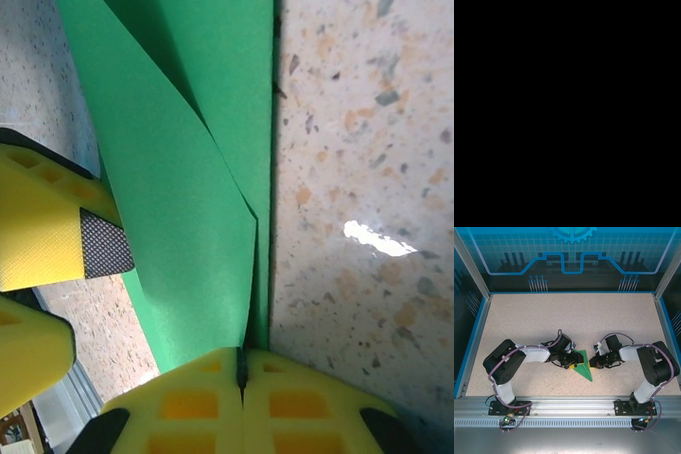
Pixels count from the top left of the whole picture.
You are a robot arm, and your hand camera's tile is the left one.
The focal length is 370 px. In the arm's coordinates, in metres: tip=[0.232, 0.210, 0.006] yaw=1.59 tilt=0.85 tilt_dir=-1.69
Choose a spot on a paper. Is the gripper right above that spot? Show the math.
Paper: at (191, 189)
Spot straight below the gripper: (253, 362)
Gap right in the picture ~ -0.016 m
Gap up in the picture ~ 0.043 m
Picture right, in the arm's axes = (cos(yaw), sin(yaw)) = (cos(1.59), sin(1.59)) = (-0.019, 1.000)
Picture up, in the arm's axes = (-sin(yaw), cos(yaw)) = (-1.000, -0.019)
Move = gap right * picture right + gap up * picture up = -0.016 * (-0.019, 1.000) + 0.043 * (-1.000, -0.019) = (-0.043, -0.017) m
Goal = tip + move = (0.232, 0.210) + (-0.043, -0.017) = (0.189, 0.193) m
Length of the move = sqrt((-0.043)**2 + (-0.017)**2) = 0.046 m
Lined up (within 0.02 m)? 0.046 >= 0.02, so no
